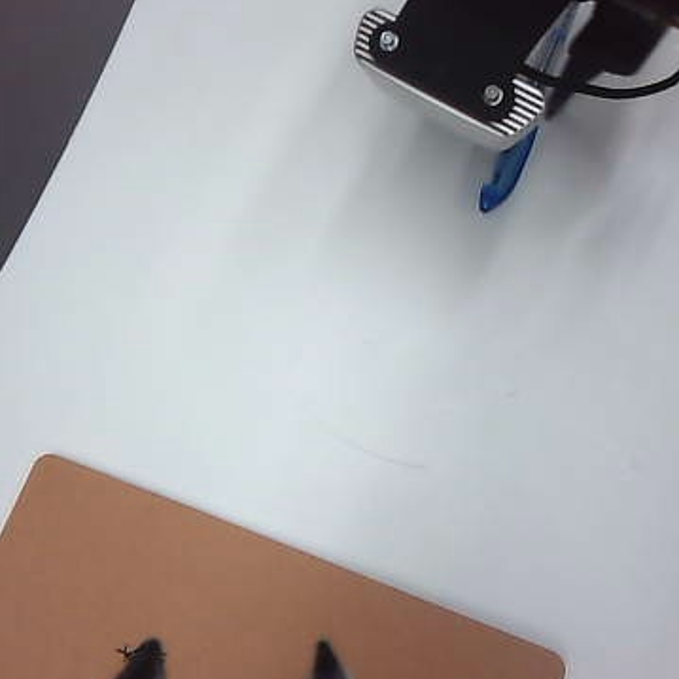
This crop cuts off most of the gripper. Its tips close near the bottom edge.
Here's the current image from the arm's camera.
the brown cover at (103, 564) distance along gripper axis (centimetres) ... 22.4
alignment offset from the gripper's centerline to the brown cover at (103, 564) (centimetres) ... left by 9.1 and down by 20.2
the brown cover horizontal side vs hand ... left
